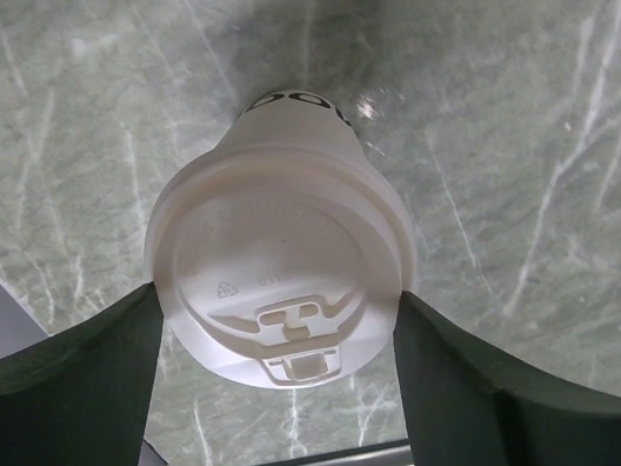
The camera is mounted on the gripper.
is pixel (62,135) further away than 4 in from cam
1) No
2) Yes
2) Yes
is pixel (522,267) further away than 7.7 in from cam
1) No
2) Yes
2) Yes
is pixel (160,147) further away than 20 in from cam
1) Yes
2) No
2) No
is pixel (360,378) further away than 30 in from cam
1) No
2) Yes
1) No
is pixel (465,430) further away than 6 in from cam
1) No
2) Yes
1) No
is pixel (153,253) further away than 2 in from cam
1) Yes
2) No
1) Yes
